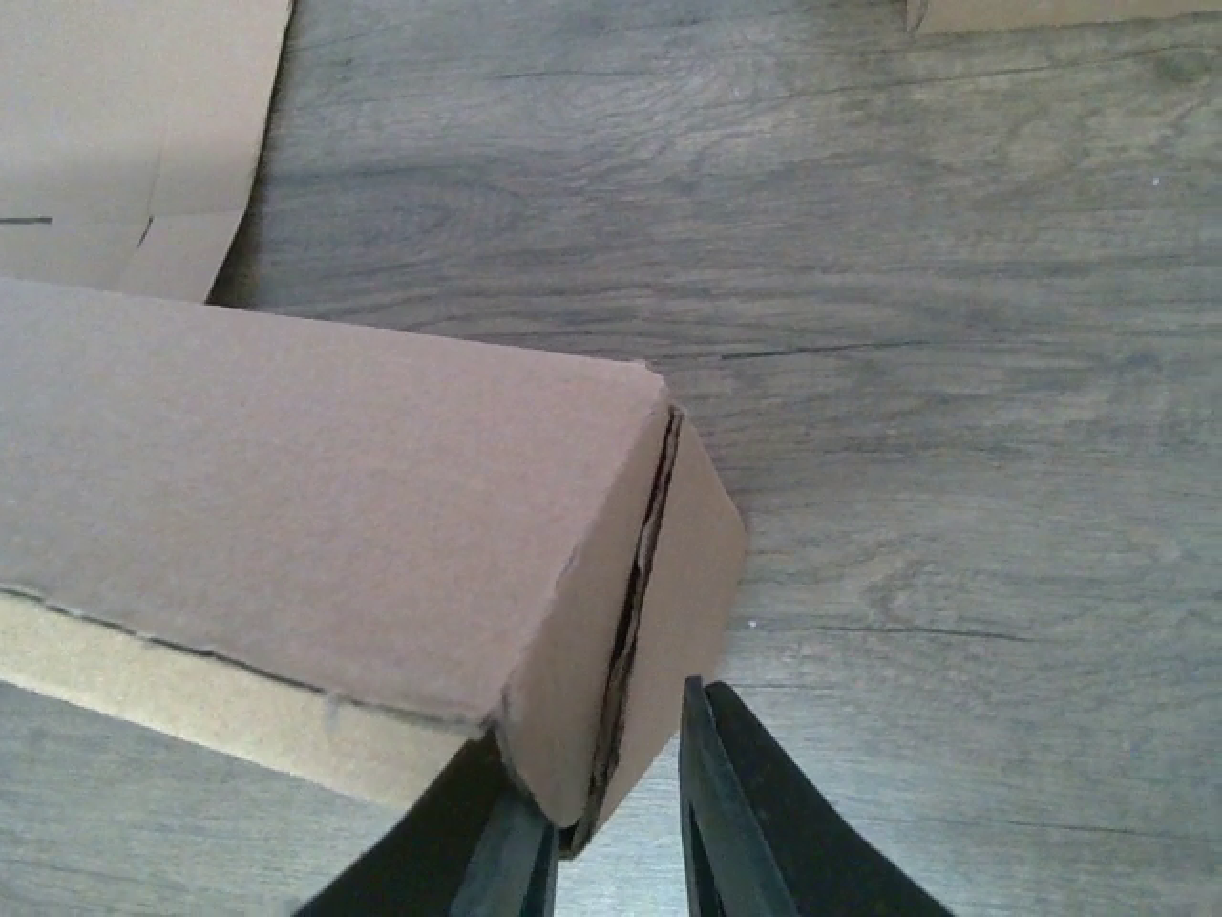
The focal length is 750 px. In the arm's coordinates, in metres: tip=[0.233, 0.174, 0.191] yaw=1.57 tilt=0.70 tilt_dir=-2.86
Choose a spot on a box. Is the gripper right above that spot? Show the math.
Box: pixel (325, 553)
Spot straight below the gripper: (619, 727)
Gap right in the picture ≈ -0.033 m
Gap up in the picture ≈ 0.021 m
Picture right, in the arm's axes = (cos(yaw), sin(yaw)) = (cos(1.57), sin(1.57)) = (0.001, 1.000)
Picture up, in the arm's axes = (-sin(yaw), cos(yaw)) = (-1.000, 0.001)
Move = gap right * picture right + gap up * picture up = -0.033 * (0.001, 1.000) + 0.021 * (-1.000, 0.001) = (-0.021, -0.033) m
Goal = tip + move = (0.233, 0.174) + (-0.021, -0.033) = (0.212, 0.141) m
Length of the move = sqrt((-0.021)^2 + (-0.033)^2) = 0.039 m
Lined up (within 0.02 m)? 0.039 >= 0.02, so no
